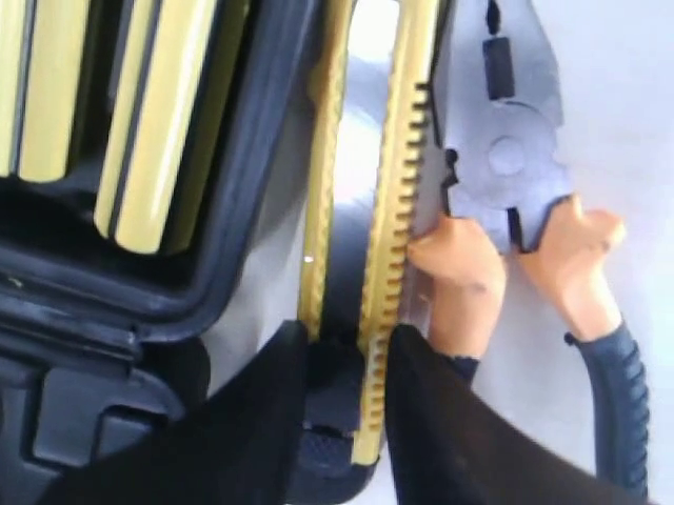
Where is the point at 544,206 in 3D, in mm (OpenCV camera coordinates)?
(44, -5, 110)

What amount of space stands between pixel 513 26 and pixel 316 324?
0.240ft

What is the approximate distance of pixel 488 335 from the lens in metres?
0.11

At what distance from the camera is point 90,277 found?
10.4 centimetres

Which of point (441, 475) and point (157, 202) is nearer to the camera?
point (441, 475)

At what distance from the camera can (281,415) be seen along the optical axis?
8.3cm

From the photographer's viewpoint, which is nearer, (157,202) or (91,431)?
(157,202)

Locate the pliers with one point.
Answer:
(506, 158)

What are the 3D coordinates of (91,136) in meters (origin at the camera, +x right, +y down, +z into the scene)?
(-0.052, -0.020, 0.111)

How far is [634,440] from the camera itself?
12.5 cm

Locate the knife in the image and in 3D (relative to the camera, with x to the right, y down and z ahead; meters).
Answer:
(395, 201), at (0.012, -0.006, 0.109)

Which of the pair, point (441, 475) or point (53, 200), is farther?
point (53, 200)

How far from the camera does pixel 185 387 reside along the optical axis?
11.4 centimetres

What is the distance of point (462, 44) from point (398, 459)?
81 mm

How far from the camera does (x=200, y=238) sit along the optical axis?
4.06 inches

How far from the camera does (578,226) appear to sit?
0.11 m

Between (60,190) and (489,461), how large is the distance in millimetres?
103

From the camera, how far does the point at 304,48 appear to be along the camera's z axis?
0.296ft

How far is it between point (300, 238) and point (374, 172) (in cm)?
2.8
